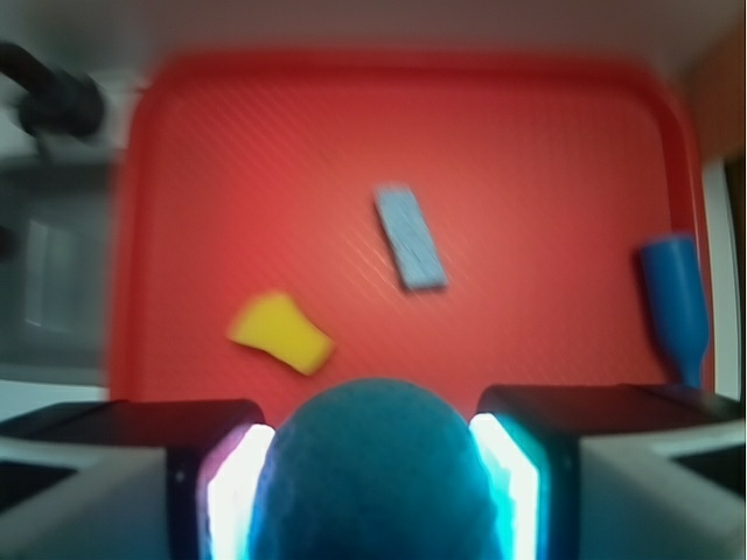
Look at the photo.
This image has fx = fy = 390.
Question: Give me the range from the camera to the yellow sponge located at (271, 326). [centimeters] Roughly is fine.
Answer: Around 23 centimeters.

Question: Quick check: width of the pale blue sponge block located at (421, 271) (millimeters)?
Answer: Around 25 millimeters.

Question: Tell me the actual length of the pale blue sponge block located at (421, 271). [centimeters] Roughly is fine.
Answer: Around 7 centimeters.

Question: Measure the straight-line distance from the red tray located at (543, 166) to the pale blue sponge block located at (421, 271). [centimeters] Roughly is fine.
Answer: Around 11 centimeters.

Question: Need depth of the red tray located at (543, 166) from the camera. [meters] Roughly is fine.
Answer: Around 0.25 meters.

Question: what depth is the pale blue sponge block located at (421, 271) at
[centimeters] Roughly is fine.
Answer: Around 24 centimeters.

